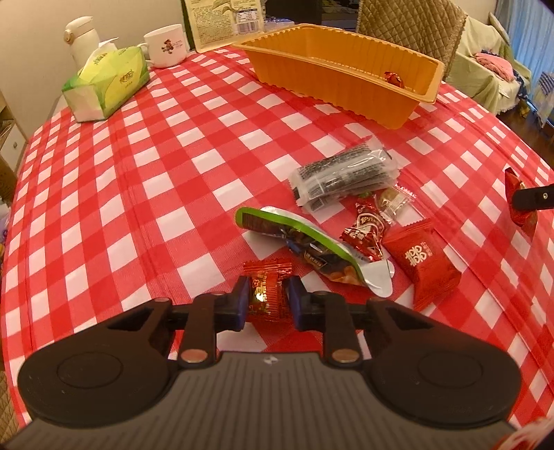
| the green-edged pouch @ x=312, y=242 camera range | 16.4 cm. |
| point x=275, y=33 camera range | 34.4 cm. |
| viewer distance to the red square packet @ x=424, y=263 | 15.2 cm. |
| the white mug @ x=166, y=45 or the small red candy @ x=267, y=291 nearer camera | The small red candy. |
